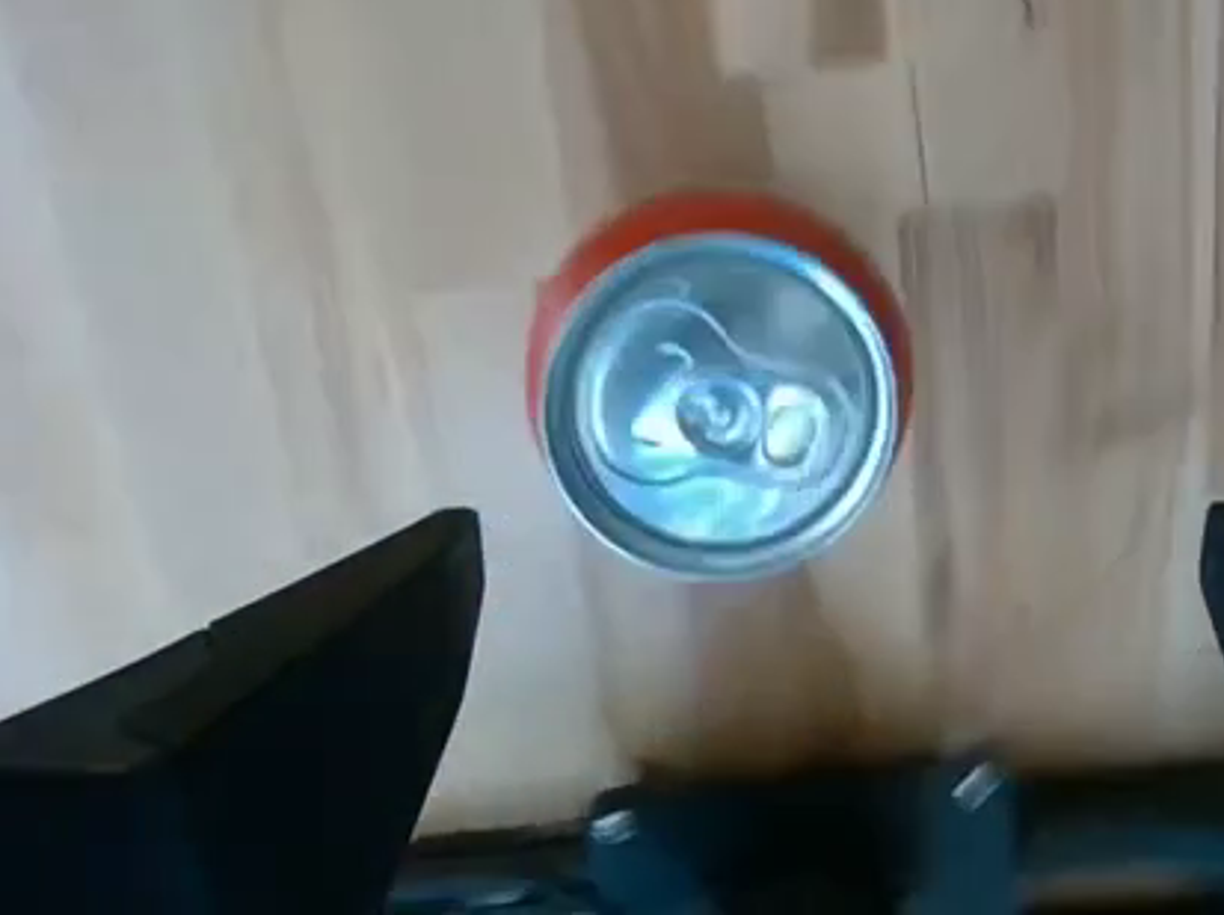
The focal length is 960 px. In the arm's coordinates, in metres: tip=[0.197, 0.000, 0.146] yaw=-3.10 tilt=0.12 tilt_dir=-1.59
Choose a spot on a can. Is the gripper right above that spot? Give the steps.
Can: at (721, 368)
Where the gripper would land: (821, 452)
Error right in the image ≈ -0.014 m
Error up in the image ≈ 0.014 m
Image right, in the arm's axes = (cos(yaw), sin(yaw)) = (cos(-3.10), sin(-3.10)) = (-0.999, -0.042)
Image up, in the arm's axes = (-sin(yaw), cos(yaw)) = (0.042, -0.999)
Move = error right × image right + error up × image up = -0.014 × (-0.999, -0.042) + 0.014 × (0.042, -0.999) = (0.015, -0.013) m
Goal = tip + move = (0.197, 0.000) + (0.015, -0.013) = (0.212, -0.013) m
Distance to move = √(0.015² + (-0.013)²) = 0.01985 m
Lined up (within 0.02 m)? 0.01985 < 0.02, so yes
